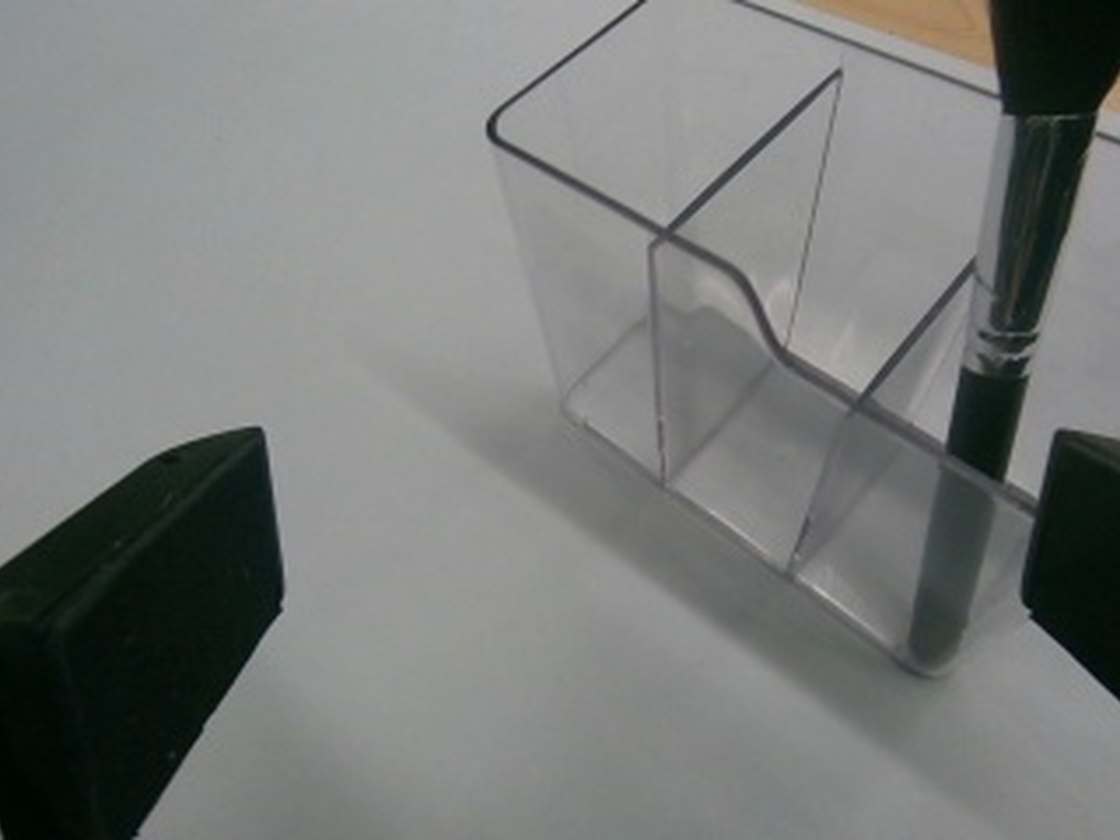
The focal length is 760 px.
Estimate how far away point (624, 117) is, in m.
0.17
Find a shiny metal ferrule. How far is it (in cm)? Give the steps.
Location: (1044, 145)
Endpoints: (981, 373), (1050, 116)
Size in the image = sqrt((1050 - 981)^2 + (373 - 116)^2) = 266 px
Real size ≈ 4.5 cm
Depth = focal length * real size / size in the image = 760 * 4.5 / 266 = 12.9 cm
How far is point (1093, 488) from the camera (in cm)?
8.2
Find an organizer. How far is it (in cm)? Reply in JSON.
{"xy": [743, 162], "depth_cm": 14.0}
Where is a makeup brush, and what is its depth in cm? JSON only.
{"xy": [1065, 40], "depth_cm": 11.2}
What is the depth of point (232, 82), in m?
0.34
